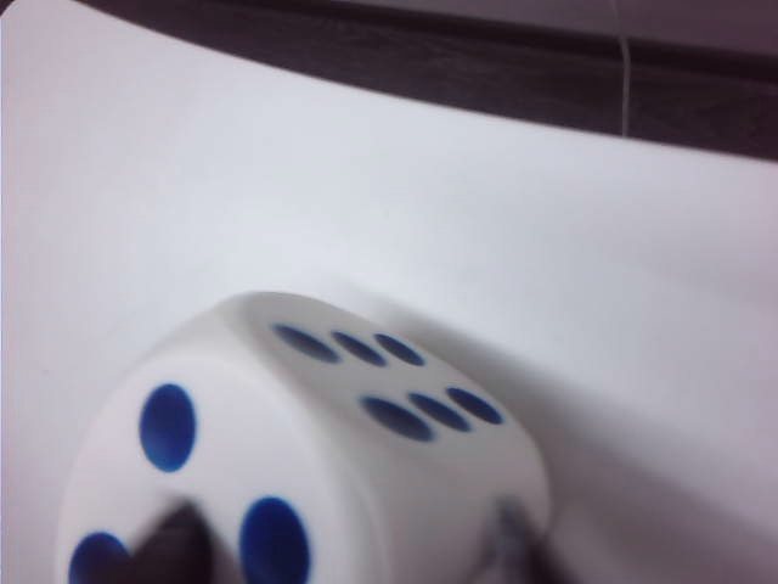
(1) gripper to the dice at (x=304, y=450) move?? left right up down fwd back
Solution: 0.006 m left; 0.014 m up; 0.001 m back
